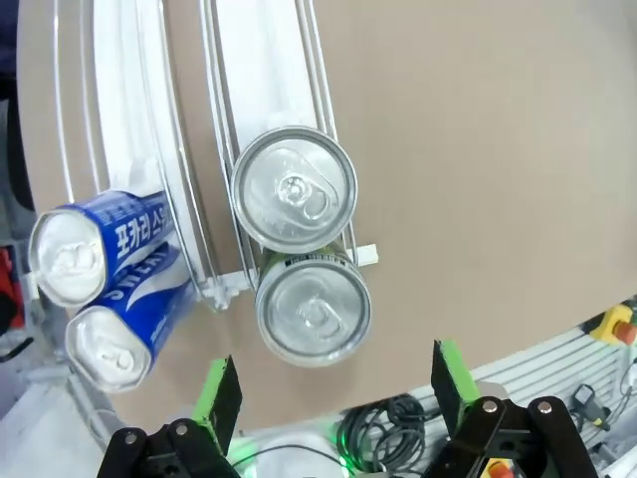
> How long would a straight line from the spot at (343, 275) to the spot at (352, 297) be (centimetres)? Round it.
1 cm
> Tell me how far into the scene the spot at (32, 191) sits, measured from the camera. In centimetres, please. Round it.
27 cm
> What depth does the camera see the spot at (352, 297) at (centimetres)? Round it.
16 cm
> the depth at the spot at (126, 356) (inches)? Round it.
6 in
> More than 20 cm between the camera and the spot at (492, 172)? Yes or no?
yes
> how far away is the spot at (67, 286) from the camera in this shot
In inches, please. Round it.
6 in
